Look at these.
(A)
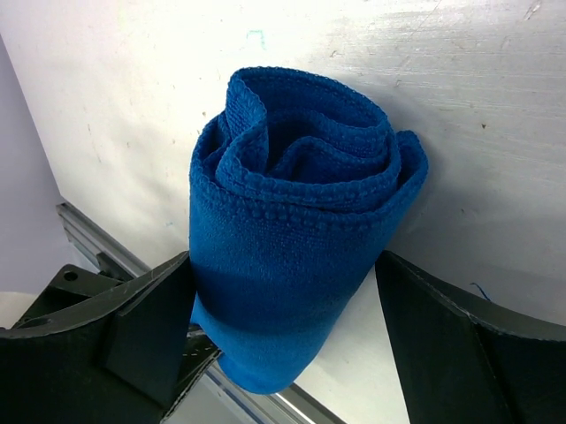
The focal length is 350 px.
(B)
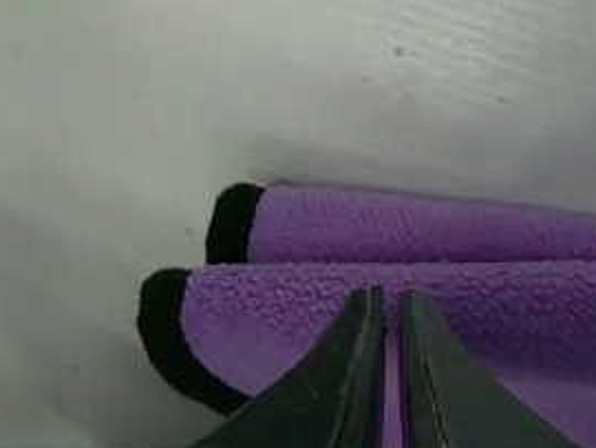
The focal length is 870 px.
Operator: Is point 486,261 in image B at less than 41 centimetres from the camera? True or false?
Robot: True.
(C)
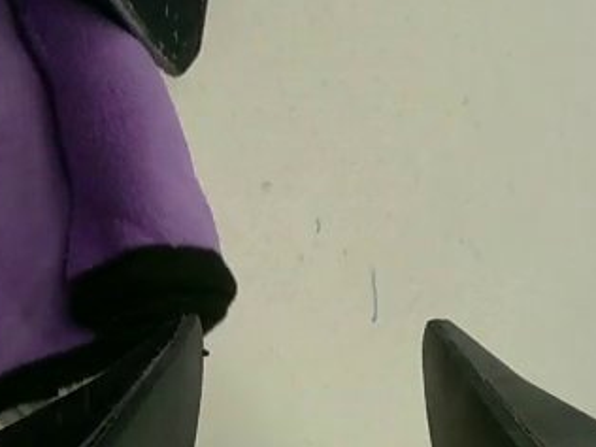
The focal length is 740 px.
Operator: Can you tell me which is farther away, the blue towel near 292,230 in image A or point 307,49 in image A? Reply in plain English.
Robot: Point 307,49 in image A.
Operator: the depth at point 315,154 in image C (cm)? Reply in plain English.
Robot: Approximately 30.7 centimetres.
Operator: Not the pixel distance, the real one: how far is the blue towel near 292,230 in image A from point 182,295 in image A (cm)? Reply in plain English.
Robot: Roughly 6.4 centimetres in a straight line.
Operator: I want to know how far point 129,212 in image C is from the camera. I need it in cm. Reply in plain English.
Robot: Maybe 19.2 centimetres.
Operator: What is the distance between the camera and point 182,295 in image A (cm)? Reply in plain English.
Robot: It's about 13.0 centimetres away.
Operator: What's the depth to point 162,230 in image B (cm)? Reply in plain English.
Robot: It's about 23.2 centimetres away.
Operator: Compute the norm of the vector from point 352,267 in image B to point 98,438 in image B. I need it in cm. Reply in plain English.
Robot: It comes to 14.7 centimetres.
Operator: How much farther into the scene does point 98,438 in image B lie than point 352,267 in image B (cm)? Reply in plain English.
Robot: 11.3 centimetres more distance.
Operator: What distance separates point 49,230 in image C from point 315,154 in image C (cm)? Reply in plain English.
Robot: ~13.6 centimetres
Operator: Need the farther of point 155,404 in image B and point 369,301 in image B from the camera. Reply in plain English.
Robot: It would be point 155,404 in image B.
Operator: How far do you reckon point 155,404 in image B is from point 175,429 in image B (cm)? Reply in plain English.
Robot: That's roughly 0.9 centimetres.
